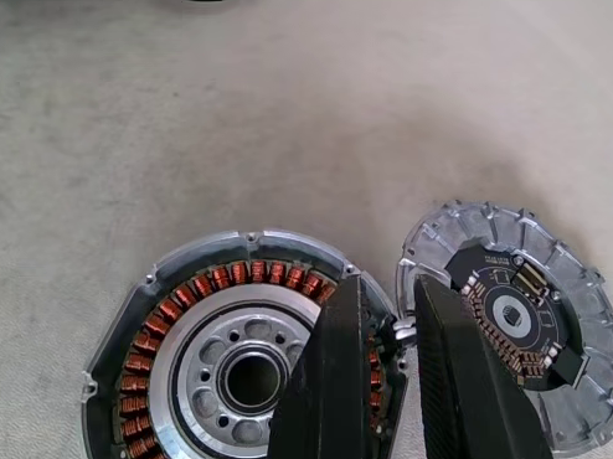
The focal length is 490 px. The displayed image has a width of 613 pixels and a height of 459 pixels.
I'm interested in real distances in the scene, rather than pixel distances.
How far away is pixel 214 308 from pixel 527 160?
154 millimetres

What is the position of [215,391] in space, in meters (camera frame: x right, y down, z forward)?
(-0.026, 0.046, 0.142)

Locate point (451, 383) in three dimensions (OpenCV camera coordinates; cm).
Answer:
(2.1, 2.2, 6.9)

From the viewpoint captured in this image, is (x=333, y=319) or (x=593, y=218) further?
(x=593, y=218)

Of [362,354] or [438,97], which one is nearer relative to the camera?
[362,354]

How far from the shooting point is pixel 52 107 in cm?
21.5

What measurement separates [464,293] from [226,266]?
8.3 cm

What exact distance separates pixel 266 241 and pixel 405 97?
0.371ft

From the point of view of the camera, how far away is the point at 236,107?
8.74 inches

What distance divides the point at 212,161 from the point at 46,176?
0.07 metres

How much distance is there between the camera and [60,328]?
0.563 ft

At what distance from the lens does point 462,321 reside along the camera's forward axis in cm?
7.9

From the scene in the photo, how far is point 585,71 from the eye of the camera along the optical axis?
0.25 metres

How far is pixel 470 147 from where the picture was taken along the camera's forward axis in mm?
218

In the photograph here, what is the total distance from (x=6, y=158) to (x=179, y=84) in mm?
77

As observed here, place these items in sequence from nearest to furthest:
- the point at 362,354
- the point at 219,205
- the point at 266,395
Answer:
1. the point at 362,354
2. the point at 266,395
3. the point at 219,205

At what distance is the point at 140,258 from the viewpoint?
0.599ft

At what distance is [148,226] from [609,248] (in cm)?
19.1

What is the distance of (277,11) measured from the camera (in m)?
0.26

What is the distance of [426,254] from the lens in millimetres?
168

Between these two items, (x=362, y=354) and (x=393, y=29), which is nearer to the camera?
(x=362, y=354)

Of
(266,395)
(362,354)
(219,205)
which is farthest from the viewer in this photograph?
(219,205)

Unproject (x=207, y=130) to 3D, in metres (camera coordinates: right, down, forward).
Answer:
(-0.043, -0.043, 0.214)
